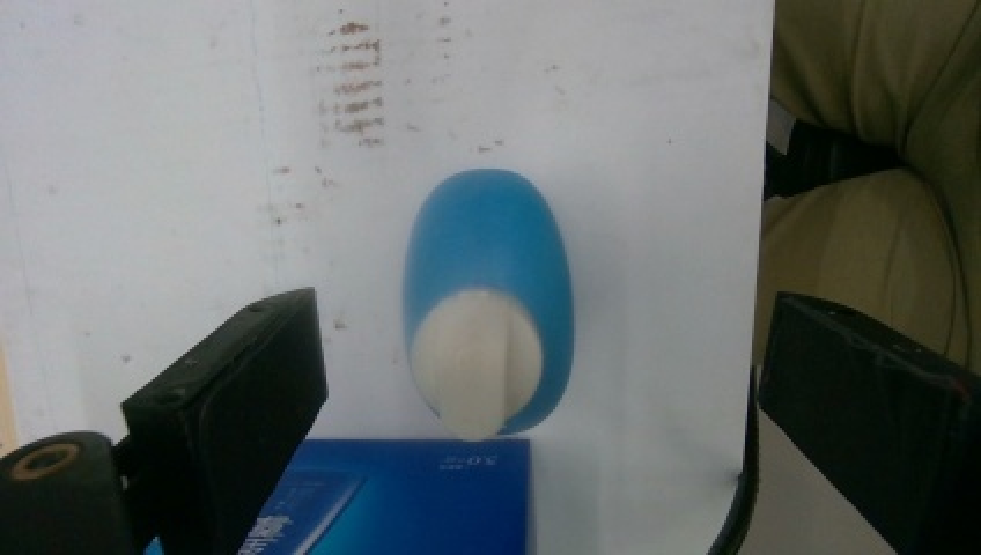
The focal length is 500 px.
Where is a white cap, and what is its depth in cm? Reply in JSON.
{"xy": [477, 343], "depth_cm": 11.9}
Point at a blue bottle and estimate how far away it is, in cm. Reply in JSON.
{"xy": [484, 287], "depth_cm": 13.4}
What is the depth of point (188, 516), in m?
0.063
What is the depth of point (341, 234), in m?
0.315
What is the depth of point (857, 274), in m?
0.392
